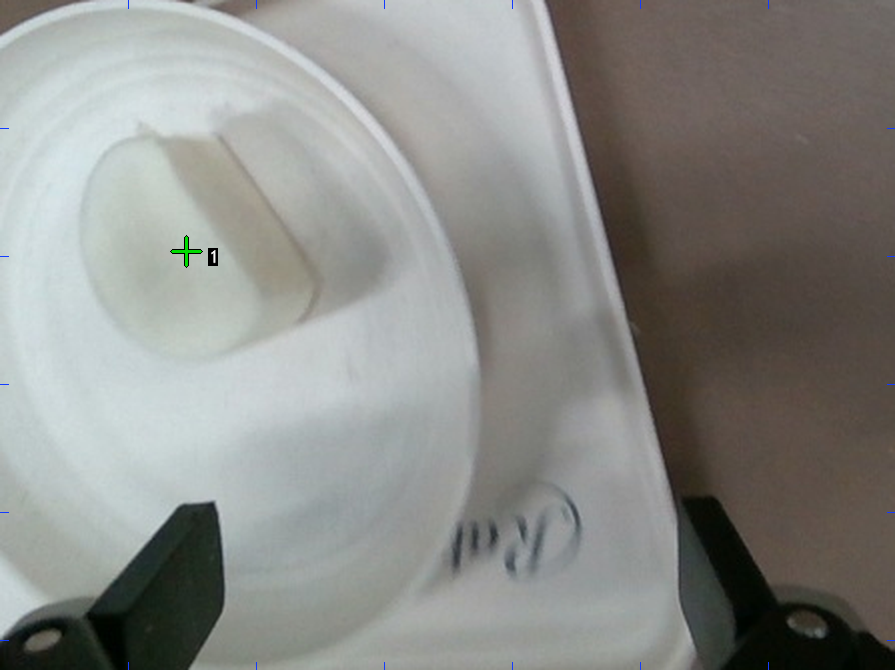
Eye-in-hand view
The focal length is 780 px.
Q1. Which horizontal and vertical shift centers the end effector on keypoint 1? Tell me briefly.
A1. 79mm left and 47mm up, roughly.

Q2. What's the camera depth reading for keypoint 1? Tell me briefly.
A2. Around 223mm.

